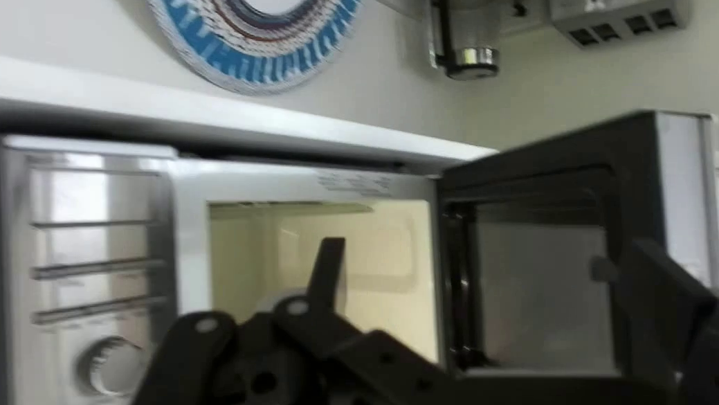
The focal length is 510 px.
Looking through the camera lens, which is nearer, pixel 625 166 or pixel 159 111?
pixel 625 166

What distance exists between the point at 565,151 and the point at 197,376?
0.956 ft

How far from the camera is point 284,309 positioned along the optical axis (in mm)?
114

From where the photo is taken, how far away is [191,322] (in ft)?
0.35

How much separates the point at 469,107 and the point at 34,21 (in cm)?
107.6

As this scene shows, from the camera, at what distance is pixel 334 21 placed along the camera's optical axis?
87.7 centimetres

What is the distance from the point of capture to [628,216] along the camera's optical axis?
0.882ft

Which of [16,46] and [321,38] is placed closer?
[16,46]

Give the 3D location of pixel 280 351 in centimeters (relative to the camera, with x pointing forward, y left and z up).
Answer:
(11.2, 1.7, -3.2)

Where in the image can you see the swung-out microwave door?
(544, 295)

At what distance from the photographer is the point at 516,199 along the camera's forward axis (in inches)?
17.10

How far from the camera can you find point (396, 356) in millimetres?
90

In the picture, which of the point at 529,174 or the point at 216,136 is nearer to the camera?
the point at 216,136

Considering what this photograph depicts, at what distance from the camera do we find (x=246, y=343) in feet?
0.37

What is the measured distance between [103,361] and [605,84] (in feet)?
4.09

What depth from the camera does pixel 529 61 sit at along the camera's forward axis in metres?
1.33

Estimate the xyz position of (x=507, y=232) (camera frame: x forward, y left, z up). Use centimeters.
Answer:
(47.3, -14.0, -2.8)

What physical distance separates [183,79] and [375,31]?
0.49 metres
